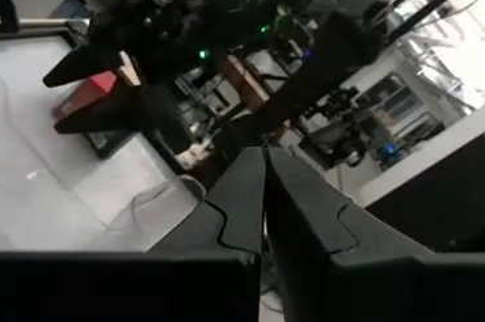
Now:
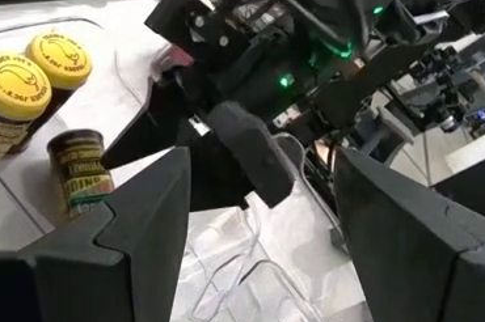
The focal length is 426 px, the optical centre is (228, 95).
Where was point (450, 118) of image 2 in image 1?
[354, 153]
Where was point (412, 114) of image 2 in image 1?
[321, 151]
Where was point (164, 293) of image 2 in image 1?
on the gripper
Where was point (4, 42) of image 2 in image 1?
out of view
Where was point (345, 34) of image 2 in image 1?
moved
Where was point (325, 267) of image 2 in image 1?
hidden
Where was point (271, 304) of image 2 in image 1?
out of view
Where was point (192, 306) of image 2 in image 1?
out of view
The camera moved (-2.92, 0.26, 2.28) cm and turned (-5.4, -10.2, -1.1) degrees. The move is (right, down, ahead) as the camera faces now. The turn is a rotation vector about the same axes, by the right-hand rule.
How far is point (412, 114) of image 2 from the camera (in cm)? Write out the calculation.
In image 1: (321, 151)
Lens distortion: small
With the camera's turn undone = (321, 151) rotated by (5.4, 10.2, 1.1) degrees = (403, 115)
Disparity in x = 403 - 412 = -9 px, too small to triangulate
Depth by eye ~ 171.9 cm
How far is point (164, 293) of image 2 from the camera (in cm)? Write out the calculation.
In image 1: it moves with the camera, so can't triangulate
Depth by eye ~ 7.9 cm
